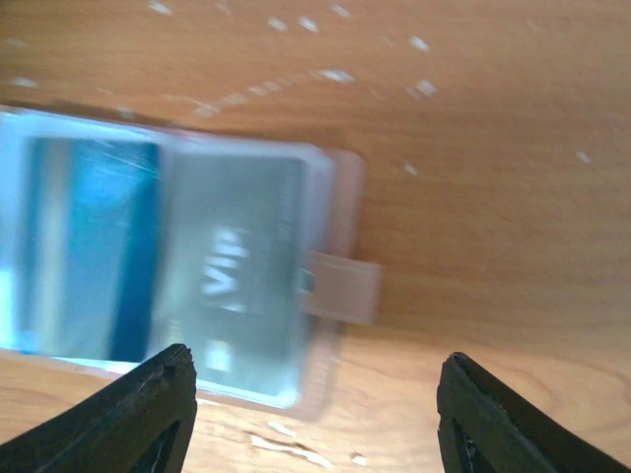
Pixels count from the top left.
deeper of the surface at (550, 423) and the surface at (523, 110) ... the surface at (523, 110)
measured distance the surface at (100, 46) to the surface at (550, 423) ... 7.9 inches
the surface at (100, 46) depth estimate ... 6.5 inches
